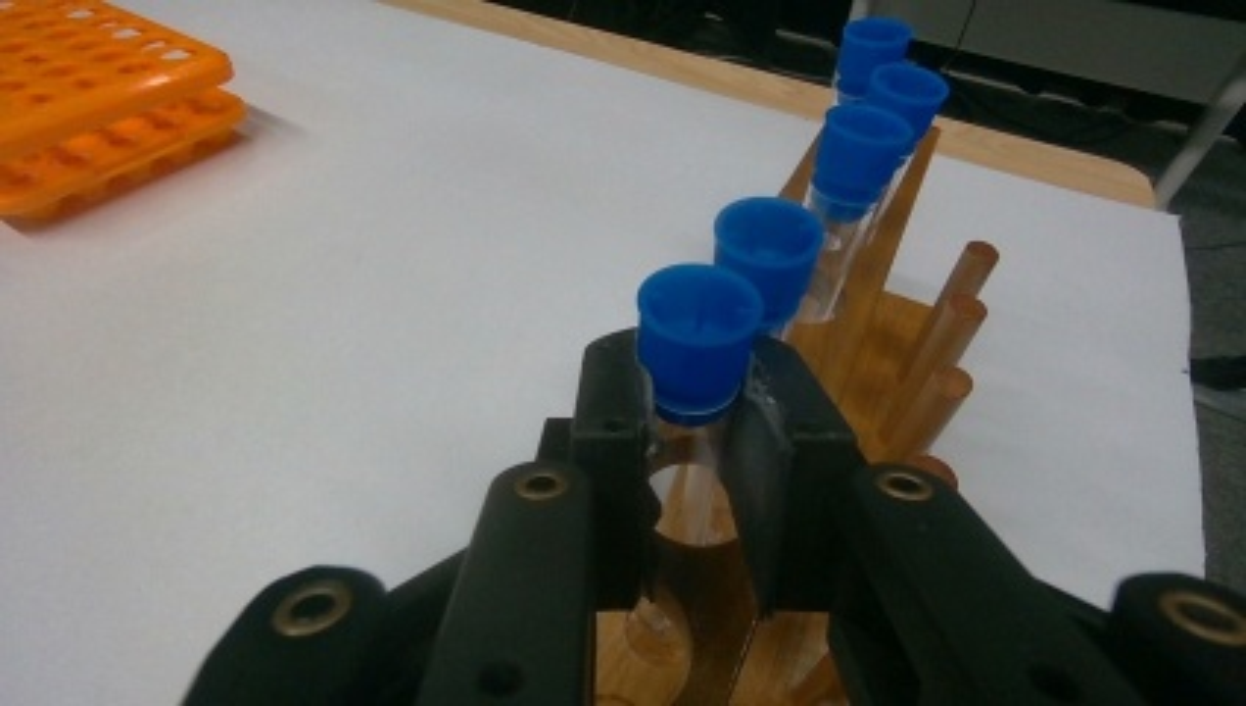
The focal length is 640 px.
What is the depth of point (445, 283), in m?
0.28
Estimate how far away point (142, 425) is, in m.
0.22
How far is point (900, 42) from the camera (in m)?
0.15
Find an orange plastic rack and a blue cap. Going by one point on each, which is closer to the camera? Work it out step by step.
Orange plastic rack: at (116, 104), depth ≈ 29.0 cm
Blue cap: at (697, 301), depth ≈ 8.5 cm
Comparison: 8.5 < 29.0
Closer: blue cap
